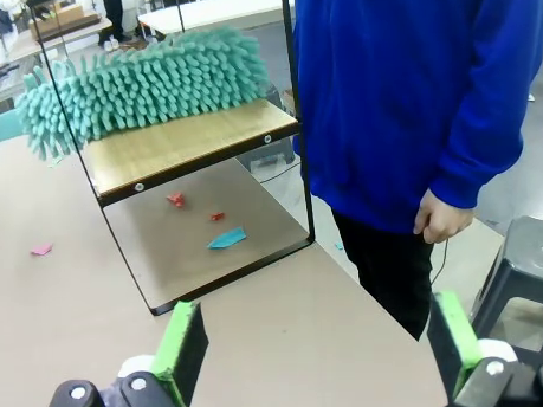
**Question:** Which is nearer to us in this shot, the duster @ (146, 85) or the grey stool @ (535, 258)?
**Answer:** The duster

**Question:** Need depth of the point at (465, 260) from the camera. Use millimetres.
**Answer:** Approx. 1508 millimetres

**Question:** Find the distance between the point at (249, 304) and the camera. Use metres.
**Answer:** Approx. 0.446 metres

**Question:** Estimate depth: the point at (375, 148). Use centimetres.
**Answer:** Approx. 60.3 centimetres

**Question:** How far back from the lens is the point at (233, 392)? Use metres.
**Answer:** Approx. 0.363 metres

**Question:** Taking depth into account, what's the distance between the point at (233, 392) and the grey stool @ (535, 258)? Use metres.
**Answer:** Approx. 0.965 metres

